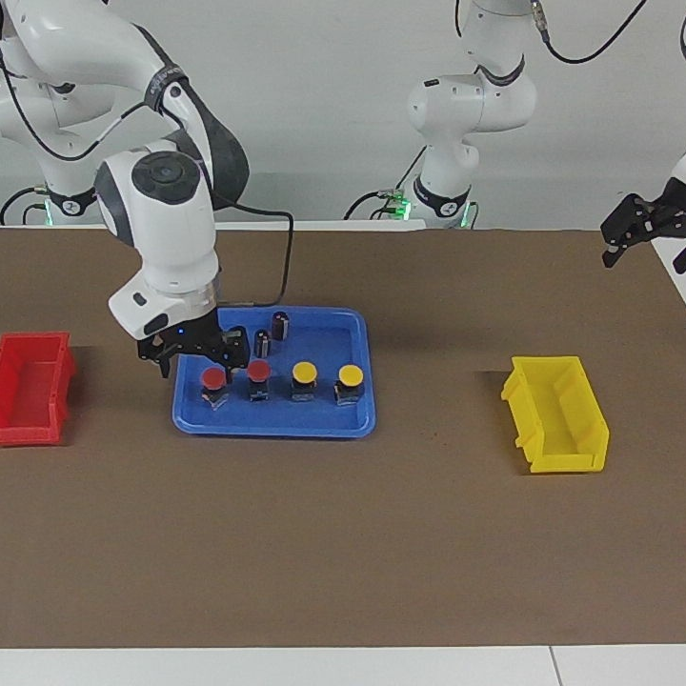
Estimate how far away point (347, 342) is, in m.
1.07
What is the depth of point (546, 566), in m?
0.85
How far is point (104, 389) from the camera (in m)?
1.01
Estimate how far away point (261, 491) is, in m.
0.91
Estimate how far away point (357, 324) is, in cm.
107.7
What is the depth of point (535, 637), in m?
0.79
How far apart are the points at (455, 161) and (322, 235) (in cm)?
31.1
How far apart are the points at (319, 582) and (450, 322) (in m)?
0.54
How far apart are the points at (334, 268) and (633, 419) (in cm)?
59.1
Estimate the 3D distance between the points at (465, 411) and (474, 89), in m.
0.61
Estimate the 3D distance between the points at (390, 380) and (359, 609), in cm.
38.7
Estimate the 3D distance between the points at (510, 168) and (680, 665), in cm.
153.6
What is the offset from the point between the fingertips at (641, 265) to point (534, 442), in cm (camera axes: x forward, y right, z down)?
15.8, -6.4, 25.6
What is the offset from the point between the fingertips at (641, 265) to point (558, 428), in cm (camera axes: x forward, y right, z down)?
22.3, 0.8, 24.3
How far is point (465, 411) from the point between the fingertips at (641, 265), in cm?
35.4
